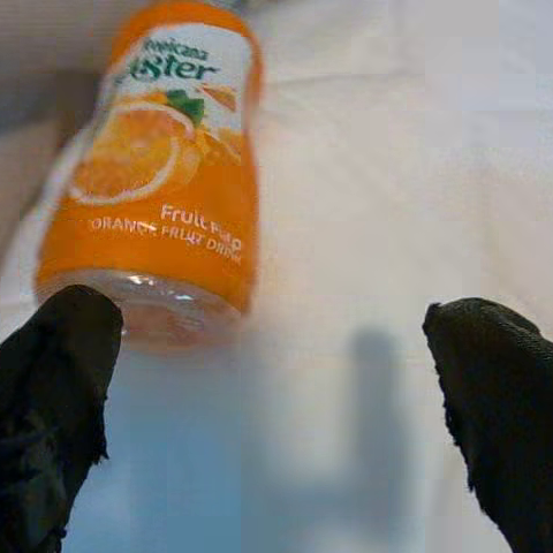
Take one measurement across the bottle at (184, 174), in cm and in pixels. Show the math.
Real span ≈ 5.5 cm
Edge pixels: (74, 172), (255, 176)
Apparent span = √((255 − 74)² + (176 − 172)²) = 181 px
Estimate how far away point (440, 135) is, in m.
0.193
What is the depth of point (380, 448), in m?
0.150
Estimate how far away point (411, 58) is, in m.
0.206
